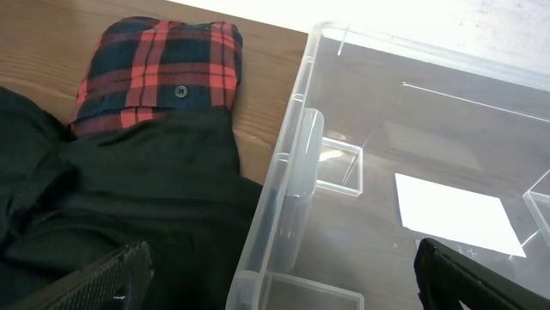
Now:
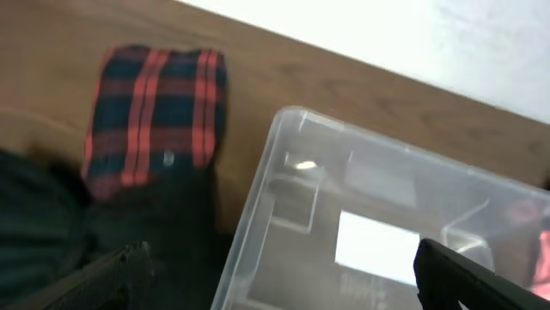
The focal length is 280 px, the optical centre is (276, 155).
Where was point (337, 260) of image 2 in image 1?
[405, 225]
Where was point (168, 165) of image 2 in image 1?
[181, 97]
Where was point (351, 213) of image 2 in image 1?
[408, 177]
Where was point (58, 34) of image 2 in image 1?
[62, 23]
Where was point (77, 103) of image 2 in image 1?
[74, 74]
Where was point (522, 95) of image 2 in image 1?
out of view
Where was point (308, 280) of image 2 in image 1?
[373, 251]
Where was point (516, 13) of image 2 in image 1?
out of view
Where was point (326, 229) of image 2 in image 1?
[382, 193]
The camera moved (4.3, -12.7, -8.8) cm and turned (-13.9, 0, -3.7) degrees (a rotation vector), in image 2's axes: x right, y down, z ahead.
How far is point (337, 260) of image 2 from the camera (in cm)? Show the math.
Same point in image 1: (405, 225)
Lens distortion: small
Without the rotation = (405, 225) rotated by (13.9, 0, 3.7) degrees = (398, 164)
Parallax in y = 164 - 260 = -96 px
Pixels from centre = 164 - 155 = 9 px
Depth = (focal length * move down - pixels from centre * move ahead) / parallax = (280 * (-12.7) - 9 * (-8.8)) / (-96) = (-3556 - (-79.2)) / (-96) = -3476.8 / (-96) = 36.2 cm
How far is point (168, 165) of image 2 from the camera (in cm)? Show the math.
Same point in image 1: (181, 97)
Lens distortion: small
Without the rotation = (181, 97) rotated by (13.9, 0, 3.7) degrees = (179, 14)
Parallax in y = 14 - 165 = -151 px
Pixels from centre = 14 - 155 = -141 px
Depth = (focal length * move down - pixels from centre * move ahead) / parallax = (280 * (-12.7) - (-141) * (-8.8)) / (-151) = (-3556 - 1240.8) / (-151) = -4796.8 / (-151) = 31.8 cm
